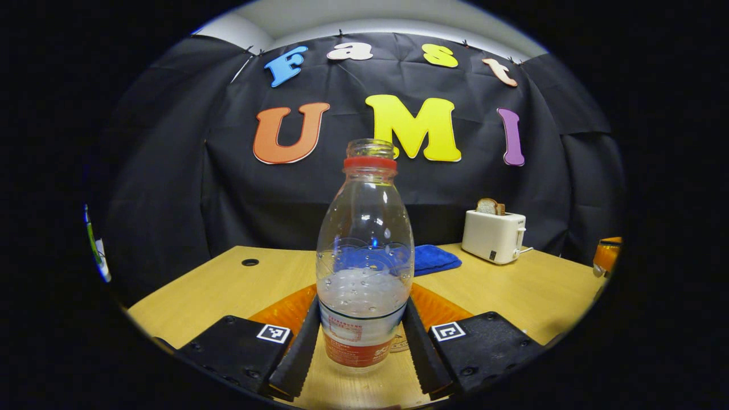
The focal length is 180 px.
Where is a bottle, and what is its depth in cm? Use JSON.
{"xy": [365, 248], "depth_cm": 8.6}
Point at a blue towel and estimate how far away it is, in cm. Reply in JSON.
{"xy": [434, 259], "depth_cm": 42.3}
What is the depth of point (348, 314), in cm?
8.3
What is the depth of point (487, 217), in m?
0.441
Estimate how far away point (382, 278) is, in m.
0.086
